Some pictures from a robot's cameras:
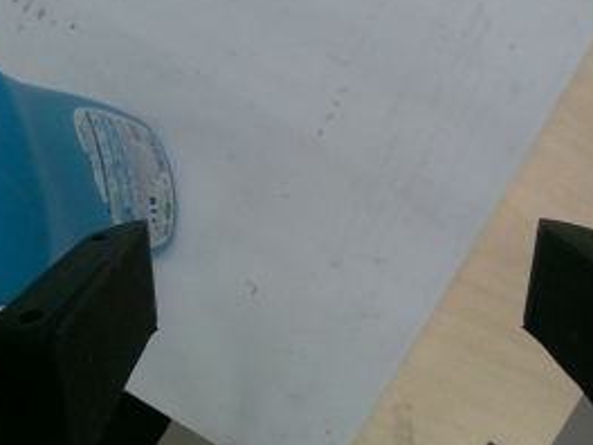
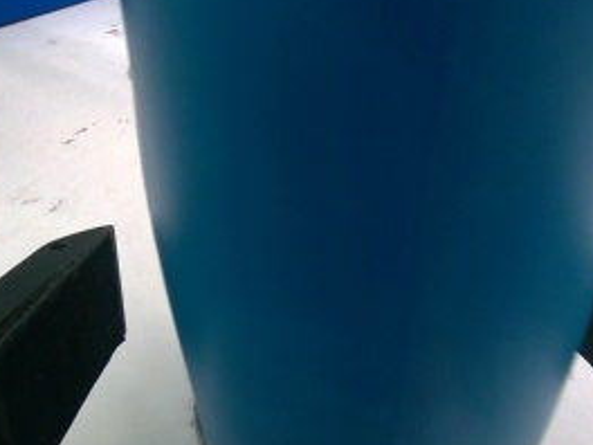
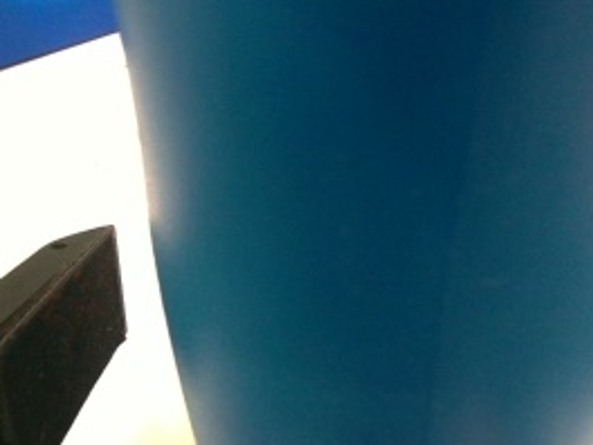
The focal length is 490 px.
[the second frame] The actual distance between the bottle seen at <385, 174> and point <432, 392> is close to 33 mm.
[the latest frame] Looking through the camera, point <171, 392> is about 139 mm away.
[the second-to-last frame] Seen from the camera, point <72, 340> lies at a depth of 76 mm.
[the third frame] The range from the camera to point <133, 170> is 238 mm.
